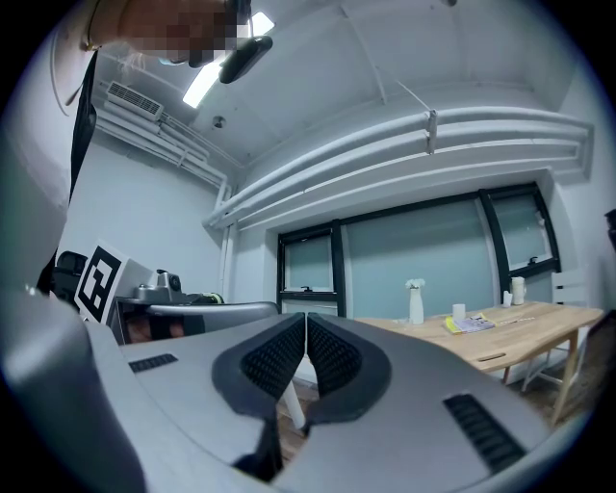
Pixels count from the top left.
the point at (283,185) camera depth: 1.42m.
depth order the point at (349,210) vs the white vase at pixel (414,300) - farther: The point at (349,210).
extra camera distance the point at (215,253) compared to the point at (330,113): 0.61m.
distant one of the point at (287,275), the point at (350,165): The point at (287,275).
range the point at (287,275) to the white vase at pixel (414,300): 1.58m.
